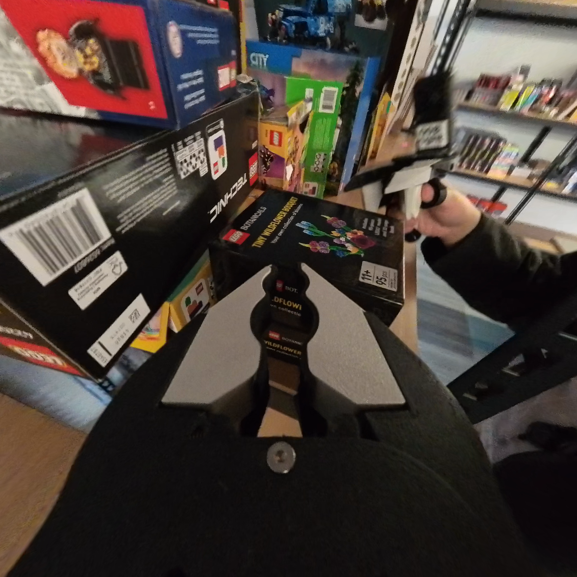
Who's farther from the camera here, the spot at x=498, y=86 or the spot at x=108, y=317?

the spot at x=498, y=86

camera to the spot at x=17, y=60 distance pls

about 10.6 cm

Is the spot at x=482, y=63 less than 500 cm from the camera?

yes

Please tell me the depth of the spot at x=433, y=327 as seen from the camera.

about 184.5 cm

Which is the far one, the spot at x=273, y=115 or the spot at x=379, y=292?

the spot at x=273, y=115

